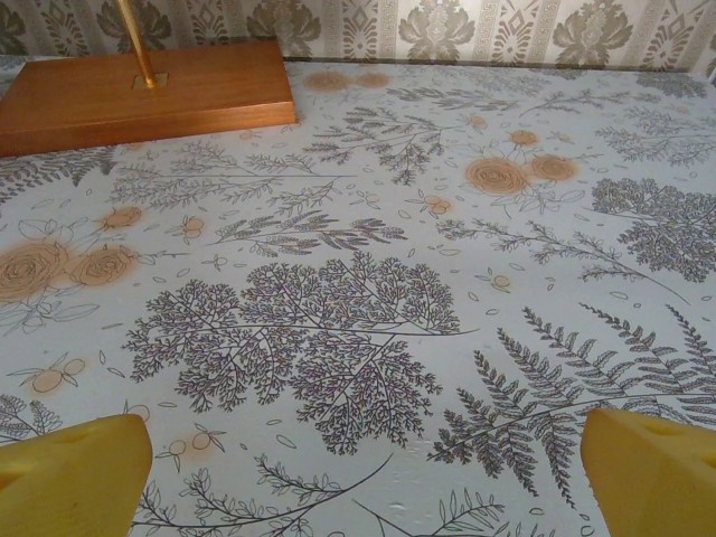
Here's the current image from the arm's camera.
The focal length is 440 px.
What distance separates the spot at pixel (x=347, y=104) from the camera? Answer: Approximately 35.3 centimetres.
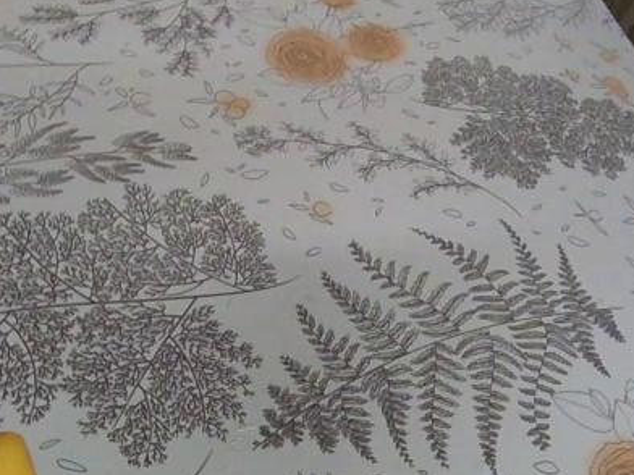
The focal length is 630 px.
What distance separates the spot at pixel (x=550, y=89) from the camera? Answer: Approximately 34.1 centimetres.
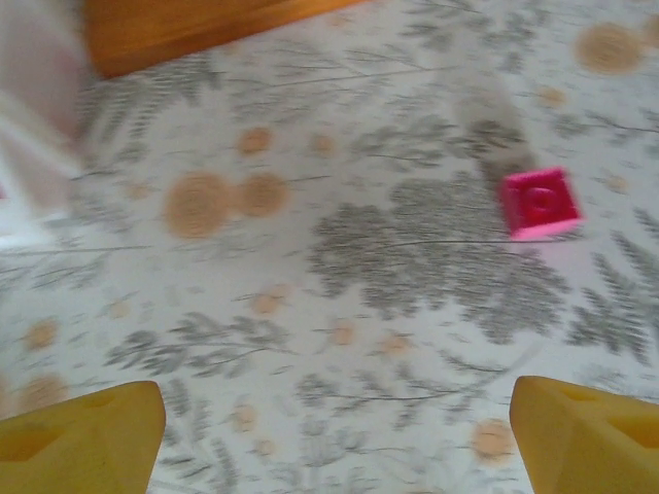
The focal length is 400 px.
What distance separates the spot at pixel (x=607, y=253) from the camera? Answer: Approximately 22.2 centimetres.
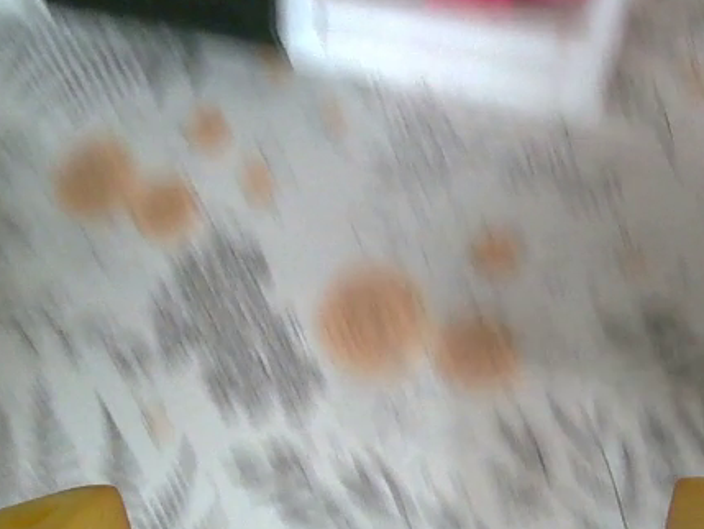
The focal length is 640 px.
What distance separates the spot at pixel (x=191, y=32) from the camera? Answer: Approximately 27.1 centimetres.
